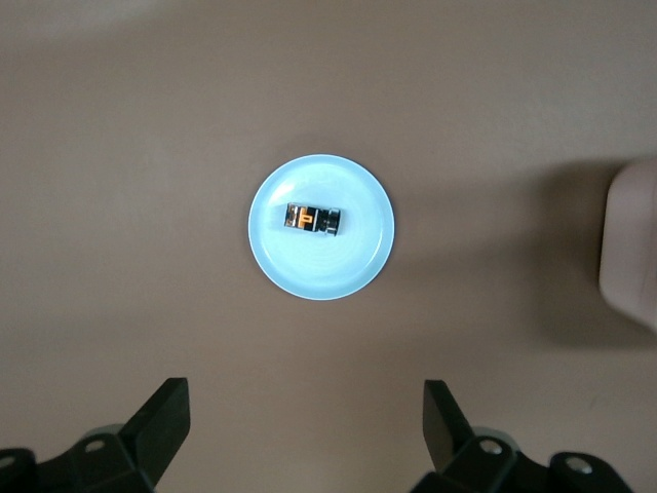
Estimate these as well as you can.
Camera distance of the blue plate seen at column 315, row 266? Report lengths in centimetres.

52.4 centimetres

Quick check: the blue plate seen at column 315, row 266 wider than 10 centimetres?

Yep

